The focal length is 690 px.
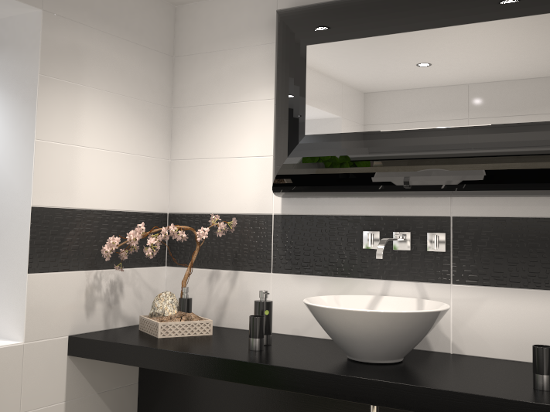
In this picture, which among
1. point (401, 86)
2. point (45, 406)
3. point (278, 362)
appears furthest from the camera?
point (45, 406)

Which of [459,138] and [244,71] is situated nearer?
[459,138]

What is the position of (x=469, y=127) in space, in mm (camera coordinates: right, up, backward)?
(733, 295, -2581)

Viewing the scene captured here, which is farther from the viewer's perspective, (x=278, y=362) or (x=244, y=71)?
(x=244, y=71)

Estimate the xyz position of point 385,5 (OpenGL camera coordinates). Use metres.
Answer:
(0.46, 0.83, -2.80)

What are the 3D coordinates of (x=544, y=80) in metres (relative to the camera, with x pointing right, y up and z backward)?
(0.96, 0.45, -2.45)

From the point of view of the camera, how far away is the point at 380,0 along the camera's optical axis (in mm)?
2825

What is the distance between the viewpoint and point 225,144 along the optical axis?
136 inches

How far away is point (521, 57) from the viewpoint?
249 cm

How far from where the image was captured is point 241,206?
3387 millimetres

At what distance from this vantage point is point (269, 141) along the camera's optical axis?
10.9ft

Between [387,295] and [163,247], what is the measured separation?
1231 mm

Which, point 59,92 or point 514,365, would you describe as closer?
point 514,365

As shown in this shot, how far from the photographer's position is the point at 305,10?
9.90ft

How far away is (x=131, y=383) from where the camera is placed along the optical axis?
3.38 m

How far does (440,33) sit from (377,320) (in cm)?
113

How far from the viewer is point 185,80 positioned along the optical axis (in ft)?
11.8

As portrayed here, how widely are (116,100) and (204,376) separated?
1.40m

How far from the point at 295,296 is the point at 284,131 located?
2.56 ft

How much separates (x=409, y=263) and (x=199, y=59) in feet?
5.01

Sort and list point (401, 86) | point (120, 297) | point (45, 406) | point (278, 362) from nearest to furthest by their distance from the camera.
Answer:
point (278, 362)
point (401, 86)
point (45, 406)
point (120, 297)

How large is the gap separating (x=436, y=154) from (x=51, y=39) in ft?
5.57

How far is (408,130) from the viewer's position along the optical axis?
270 centimetres
